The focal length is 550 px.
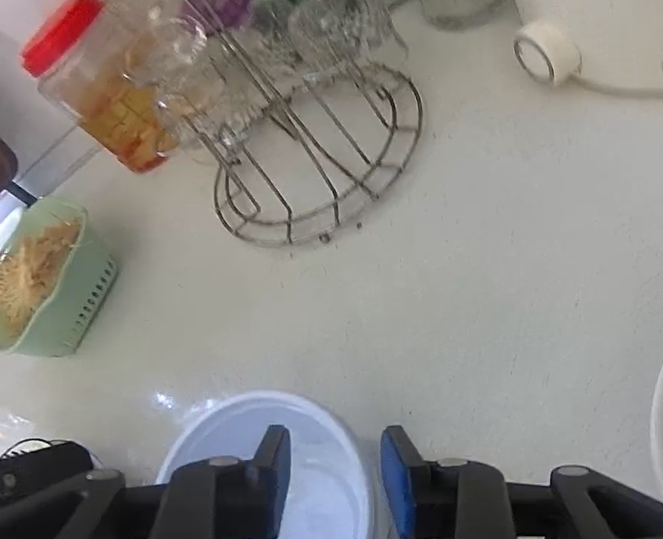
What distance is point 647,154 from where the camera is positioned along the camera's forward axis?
0.889ft

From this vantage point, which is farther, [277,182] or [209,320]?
[277,182]

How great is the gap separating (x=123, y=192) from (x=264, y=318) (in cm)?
26.2

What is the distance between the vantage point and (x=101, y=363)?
1.323 feet

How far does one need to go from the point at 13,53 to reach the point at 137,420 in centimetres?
39.6

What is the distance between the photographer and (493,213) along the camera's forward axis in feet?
0.989

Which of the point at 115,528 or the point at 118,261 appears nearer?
the point at 115,528

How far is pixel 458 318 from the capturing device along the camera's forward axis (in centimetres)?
28.1

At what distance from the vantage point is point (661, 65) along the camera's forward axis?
26.1 cm

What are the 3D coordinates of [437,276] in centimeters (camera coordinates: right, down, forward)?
(5.8, 0.4, 30.0)

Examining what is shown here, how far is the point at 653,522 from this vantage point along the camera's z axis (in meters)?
0.066

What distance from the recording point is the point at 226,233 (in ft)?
1.328

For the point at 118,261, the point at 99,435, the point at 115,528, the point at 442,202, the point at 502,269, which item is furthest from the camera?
the point at 118,261

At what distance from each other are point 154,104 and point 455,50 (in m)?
0.225

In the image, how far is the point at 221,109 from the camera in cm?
36.8

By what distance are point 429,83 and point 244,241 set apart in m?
0.176

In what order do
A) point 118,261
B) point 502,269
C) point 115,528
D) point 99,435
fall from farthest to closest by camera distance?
point 118,261 → point 99,435 → point 502,269 → point 115,528

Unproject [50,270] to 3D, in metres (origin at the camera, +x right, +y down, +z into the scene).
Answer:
(-0.209, -0.002, 0.374)

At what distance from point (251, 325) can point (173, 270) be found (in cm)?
10.4

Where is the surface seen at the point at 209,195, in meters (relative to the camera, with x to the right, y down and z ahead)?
(-0.099, -0.061, 0.440)

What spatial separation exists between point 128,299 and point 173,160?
0.483ft

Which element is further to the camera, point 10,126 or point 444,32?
point 10,126

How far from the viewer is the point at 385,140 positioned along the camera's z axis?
0.369 m
